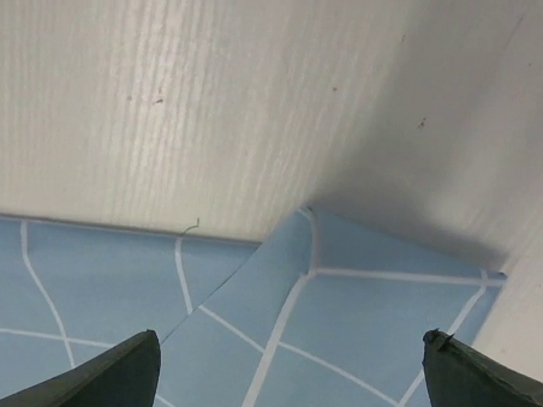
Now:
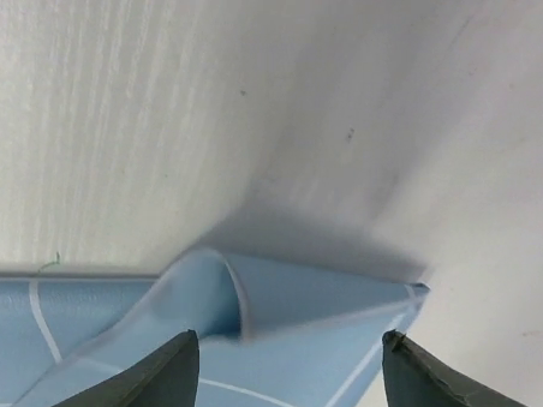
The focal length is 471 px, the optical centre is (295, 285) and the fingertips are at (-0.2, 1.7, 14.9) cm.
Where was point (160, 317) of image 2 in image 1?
[263, 277]
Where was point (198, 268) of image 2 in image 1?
[291, 227]
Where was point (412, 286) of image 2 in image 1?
[489, 271]
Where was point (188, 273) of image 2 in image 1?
[283, 232]
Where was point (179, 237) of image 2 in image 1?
[284, 209]
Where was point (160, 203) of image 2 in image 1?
[271, 180]
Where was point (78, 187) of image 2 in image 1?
[215, 166]
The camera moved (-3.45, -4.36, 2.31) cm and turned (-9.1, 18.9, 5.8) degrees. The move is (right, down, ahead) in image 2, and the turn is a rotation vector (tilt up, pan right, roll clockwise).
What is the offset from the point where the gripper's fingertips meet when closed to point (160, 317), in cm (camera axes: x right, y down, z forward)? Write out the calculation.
In image 1: (263, 277)
Lens distortion: small
Corrected for the turn = (263, 277) rotated by (9.1, -18.9, -5.8) degrees = (90, 209)
Shift in y = 209 - 317 = -108 px
Pixels from centre = 209 - 285 = -76 px
Depth = (focal length * move down - pixels from centre * move ahead) / shift = (471 * (-4.36) - (-76) * 2.31) / (-108) = (-2053.56 - (-175.56)) / (-108) = -1878 / (-108) = 17.4 cm
Right of the camera = (x - centre x) * depth / focal length = (160 - 295) * 17.4 / 471 = -5.0 cm
Down from the camera = (y - centre y) * depth / focal length = (317 - 285) * 17.4 / 471 = 1.2 cm
Offset = (right, down, depth) - fingertips = (-5.0, 1.2, 17.4) - (-0.2, 1.7, 14.9) = (-4.8, -0.5, 2.5) cm
Would the fingertips close on that exact spot? no
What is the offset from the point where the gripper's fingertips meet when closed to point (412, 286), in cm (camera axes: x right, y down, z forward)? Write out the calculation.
In image 1: (489, 271)
Lens distortion: small
Corrected for the turn = (489, 271) rotated by (9.1, -18.9, -5.8) degrees = (320, 187)
Shift in y = 187 - 286 = -99 px
Pixels from centre = 187 - 285 = -98 px
Depth = (focal length * move down - pixels from centre * move ahead) / shift = (471 * (-4.36) - (-98) * 2.31) / (-99) = (-2053.56 - (-226.38)) / (-99) = -1827.18 / (-99) = 18.5 cm
Right of the camera = (x - centre x) * depth / focal length = (412 - 295) * 18.5 / 471 = 4.6 cm
Down from the camera = (y - centre y) * depth / focal length = (286 - 285) * 18.5 / 471 = 0.0 cm
Offset = (right, down, depth) - fingertips = (4.6, 0.0, 18.5) - (-0.2, 1.7, 14.9) = (4.8, -1.7, 3.6) cm
Would the fingertips close on that exact spot? no
